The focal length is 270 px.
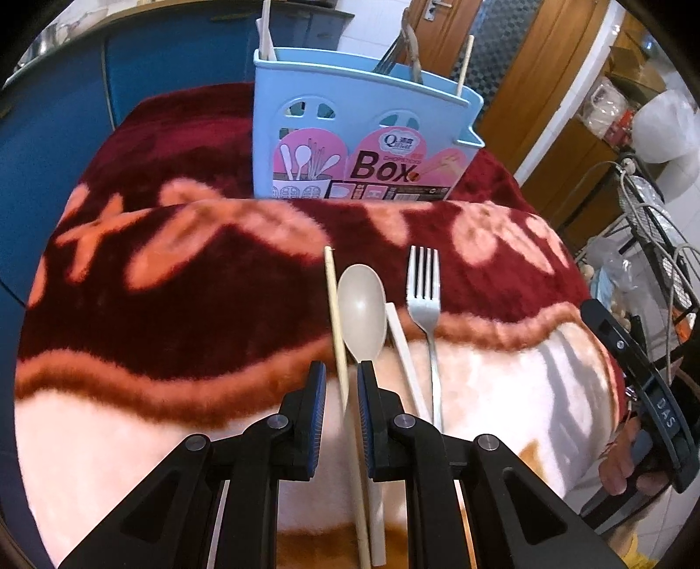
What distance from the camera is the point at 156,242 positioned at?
0.479ft

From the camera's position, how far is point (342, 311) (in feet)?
0.481

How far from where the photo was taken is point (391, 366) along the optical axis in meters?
0.143

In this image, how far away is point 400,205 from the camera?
214 millimetres

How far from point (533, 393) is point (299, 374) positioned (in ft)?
0.535

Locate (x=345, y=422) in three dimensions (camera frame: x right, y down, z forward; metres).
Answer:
(0.001, 0.060, 0.123)

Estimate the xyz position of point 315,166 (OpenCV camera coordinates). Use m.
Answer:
(-0.020, -0.093, 0.173)

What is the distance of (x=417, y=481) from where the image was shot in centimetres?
5.4

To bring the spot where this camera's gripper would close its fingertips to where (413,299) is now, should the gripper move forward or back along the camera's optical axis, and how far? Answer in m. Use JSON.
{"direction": "forward", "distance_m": 0.037}

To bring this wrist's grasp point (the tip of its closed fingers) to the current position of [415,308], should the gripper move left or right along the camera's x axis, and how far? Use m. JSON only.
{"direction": "right", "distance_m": 0.045}

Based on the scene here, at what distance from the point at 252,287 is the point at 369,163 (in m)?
0.120

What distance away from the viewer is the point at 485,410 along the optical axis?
0.458 feet

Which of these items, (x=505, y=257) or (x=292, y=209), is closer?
(x=292, y=209)

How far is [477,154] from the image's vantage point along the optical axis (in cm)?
31.1

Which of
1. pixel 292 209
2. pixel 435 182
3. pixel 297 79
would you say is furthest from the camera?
pixel 435 182

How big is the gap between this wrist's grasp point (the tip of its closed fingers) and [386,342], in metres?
0.032

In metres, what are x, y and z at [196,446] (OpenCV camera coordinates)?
(-0.043, 0.043, 0.062)

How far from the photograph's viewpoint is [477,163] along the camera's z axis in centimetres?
30.3

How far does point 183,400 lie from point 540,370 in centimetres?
23.5

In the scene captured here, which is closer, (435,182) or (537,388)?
(537,388)

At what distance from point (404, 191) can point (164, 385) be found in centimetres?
22.4

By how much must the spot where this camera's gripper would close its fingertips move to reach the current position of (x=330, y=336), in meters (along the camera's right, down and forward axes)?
(-0.007, -0.015, 0.014)

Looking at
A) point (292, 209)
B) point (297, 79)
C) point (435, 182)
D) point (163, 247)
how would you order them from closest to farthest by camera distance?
point (297, 79) → point (163, 247) → point (292, 209) → point (435, 182)

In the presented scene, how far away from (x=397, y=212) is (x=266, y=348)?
5.76 inches

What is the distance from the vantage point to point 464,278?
0.188m

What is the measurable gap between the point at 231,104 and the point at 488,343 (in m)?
0.398

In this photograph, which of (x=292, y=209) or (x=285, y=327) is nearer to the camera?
(x=285, y=327)
